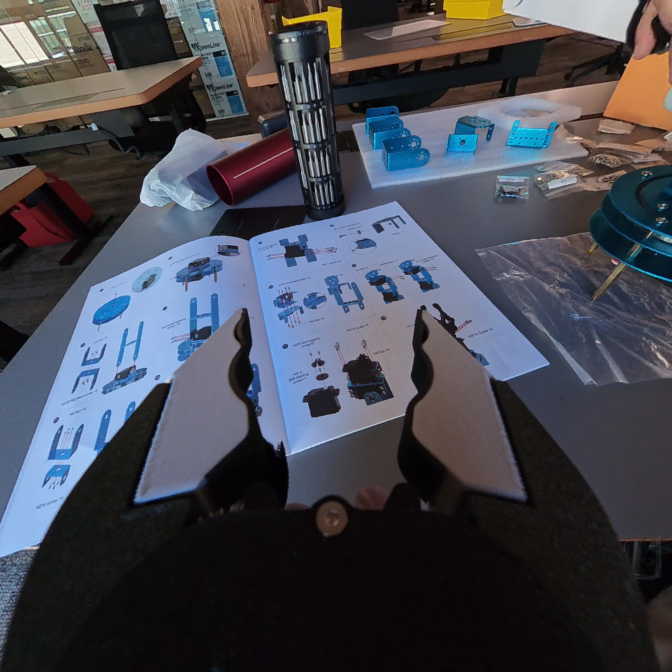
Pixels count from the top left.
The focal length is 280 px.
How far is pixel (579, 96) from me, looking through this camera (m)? Somewhere near 0.547m.
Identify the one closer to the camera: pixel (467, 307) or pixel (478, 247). That would be pixel (467, 307).
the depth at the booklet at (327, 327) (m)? 0.268m or so.
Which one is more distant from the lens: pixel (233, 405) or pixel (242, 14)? Pixel (242, 14) sits farther back.
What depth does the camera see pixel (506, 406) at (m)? Close to 0.079m.
